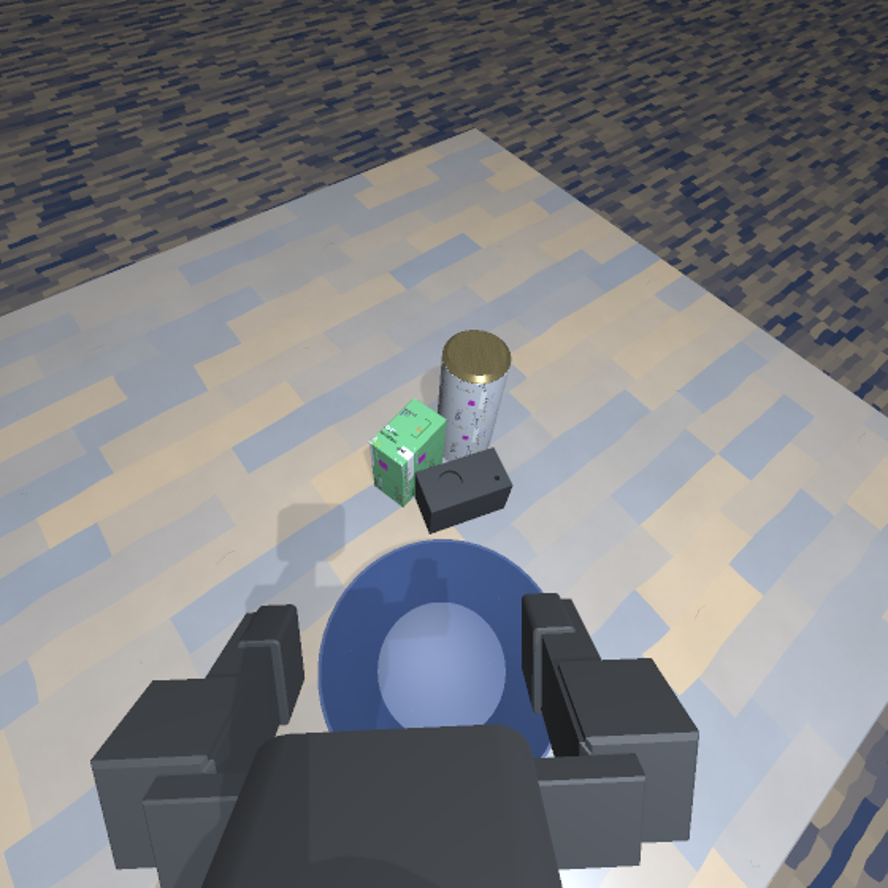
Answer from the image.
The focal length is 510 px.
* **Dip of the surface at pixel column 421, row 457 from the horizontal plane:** 89 deg
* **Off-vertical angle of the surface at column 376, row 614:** 42 deg
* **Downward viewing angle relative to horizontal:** 59 deg
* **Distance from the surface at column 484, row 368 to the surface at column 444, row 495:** 11 cm
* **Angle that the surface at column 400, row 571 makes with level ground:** 50 deg
